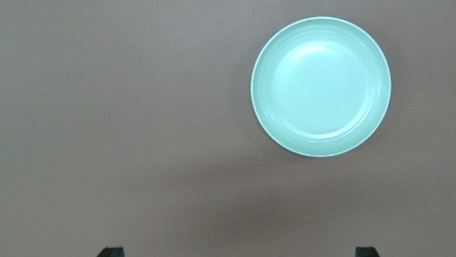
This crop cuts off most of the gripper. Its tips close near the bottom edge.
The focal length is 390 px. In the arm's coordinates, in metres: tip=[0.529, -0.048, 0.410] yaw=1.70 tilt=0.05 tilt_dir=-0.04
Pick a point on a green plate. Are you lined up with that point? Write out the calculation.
Green plate: at (321, 73)
Going straight down, the gripper lands at: (261, 113)
Error right in the picture ≈ 0.089 m
Error up in the picture ≈ 0.053 m
Picture right, in the arm's axes = (cos(yaw), sin(yaw)) = (cos(1.70), sin(1.70)) = (-0.129, 0.992)
Picture up, in the arm's axes = (-sin(yaw), cos(yaw)) = (-0.992, -0.129)
Move = error right × picture right + error up × picture up = 0.089 × (-0.129, 0.992) + 0.053 × (-0.992, -0.129) = (-0.064, 0.081) m
New position = tip + move = (0.529, -0.048) + (-0.064, 0.081) = (0.465, 0.033) m
Distance to move = √((-0.064)² + 0.081²) = 0.103 m
Lined up (within 0.02 m)? 0.103 ≥ 0.02, so no
